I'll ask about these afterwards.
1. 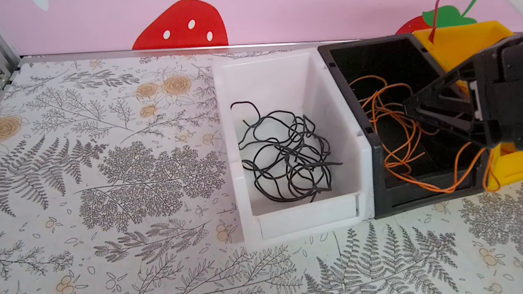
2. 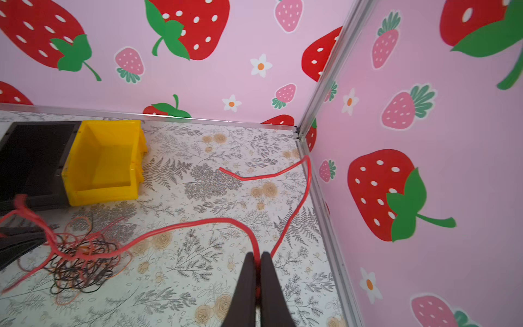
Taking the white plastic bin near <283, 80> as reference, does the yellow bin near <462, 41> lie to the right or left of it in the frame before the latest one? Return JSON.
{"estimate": "right"}
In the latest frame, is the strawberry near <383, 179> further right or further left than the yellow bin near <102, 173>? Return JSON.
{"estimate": "right"}
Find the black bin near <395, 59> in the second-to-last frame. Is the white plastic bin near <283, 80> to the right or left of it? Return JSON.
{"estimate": "left"}
